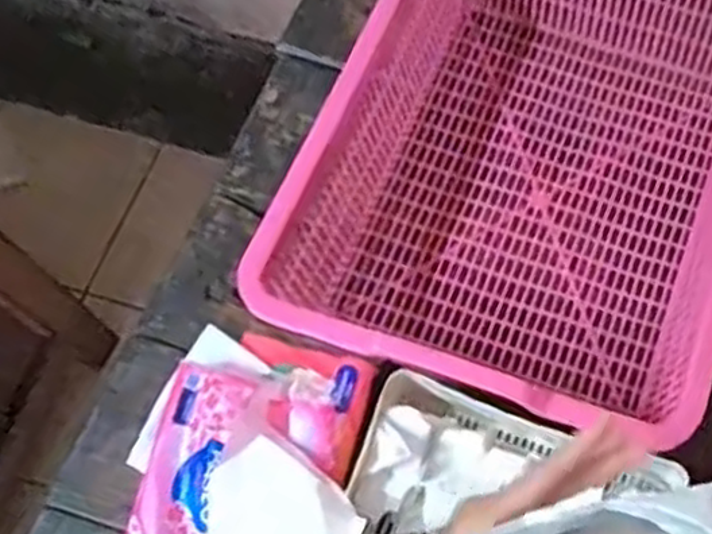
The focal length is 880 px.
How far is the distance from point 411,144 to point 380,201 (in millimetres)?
56

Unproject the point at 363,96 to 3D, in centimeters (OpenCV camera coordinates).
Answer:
(0.9, -12.4, 66.7)

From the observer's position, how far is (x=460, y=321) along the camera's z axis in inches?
26.59

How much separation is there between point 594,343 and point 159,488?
1.052 ft

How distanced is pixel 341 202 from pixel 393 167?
7.0 cm

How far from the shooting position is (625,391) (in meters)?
0.63

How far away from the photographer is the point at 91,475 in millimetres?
659

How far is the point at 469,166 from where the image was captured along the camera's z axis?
2.377ft

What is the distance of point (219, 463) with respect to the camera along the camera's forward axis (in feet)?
1.96

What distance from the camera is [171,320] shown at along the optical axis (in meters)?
0.72

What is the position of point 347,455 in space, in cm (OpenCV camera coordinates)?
(-0.3, 13.1, 61.7)

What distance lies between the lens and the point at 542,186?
0.71 metres

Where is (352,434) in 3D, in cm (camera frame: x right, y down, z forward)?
(0.0, 11.8, 62.5)

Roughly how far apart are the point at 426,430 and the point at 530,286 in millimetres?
154

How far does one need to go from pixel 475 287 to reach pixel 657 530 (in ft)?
1.46

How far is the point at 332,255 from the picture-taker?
691mm

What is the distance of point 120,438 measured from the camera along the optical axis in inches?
26.32
